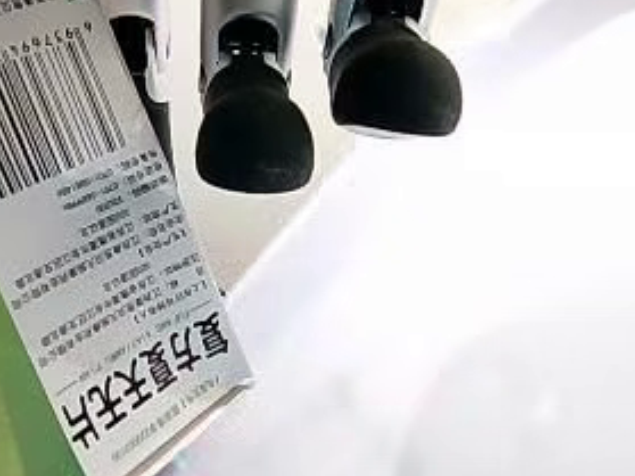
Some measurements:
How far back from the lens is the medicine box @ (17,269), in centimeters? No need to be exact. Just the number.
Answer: 7
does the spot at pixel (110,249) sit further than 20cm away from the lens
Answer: no
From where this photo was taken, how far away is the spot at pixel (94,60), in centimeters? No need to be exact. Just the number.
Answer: 9
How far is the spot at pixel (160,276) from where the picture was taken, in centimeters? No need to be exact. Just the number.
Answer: 9
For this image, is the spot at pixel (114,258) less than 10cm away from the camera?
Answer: yes
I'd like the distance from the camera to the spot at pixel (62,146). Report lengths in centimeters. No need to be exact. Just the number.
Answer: 8
